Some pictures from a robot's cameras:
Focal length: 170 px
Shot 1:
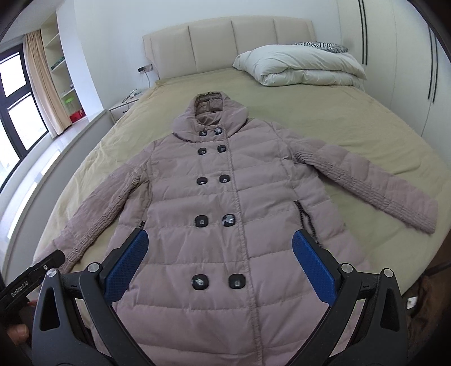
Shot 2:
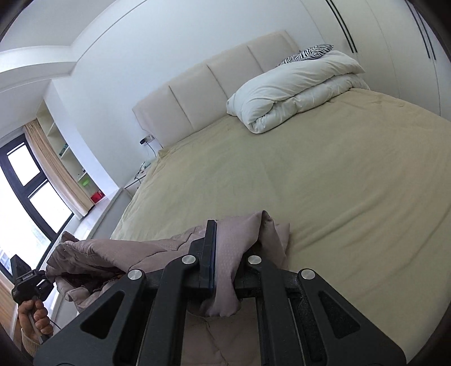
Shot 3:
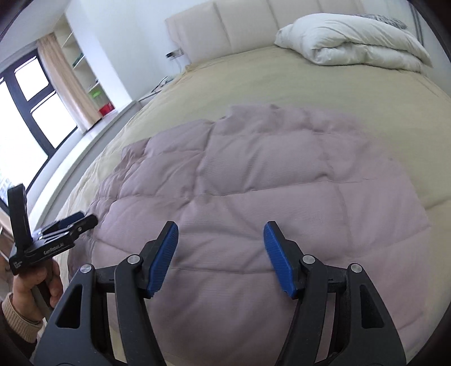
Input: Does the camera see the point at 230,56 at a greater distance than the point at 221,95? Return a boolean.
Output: true
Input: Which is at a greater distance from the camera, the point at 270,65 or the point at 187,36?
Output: the point at 187,36
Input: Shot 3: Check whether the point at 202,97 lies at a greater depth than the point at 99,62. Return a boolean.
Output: false
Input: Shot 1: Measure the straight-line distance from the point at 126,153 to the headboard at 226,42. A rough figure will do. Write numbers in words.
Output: one thousand four hundred fifty-two millimetres
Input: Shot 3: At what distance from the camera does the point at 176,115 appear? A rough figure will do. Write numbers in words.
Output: five hundred five millimetres
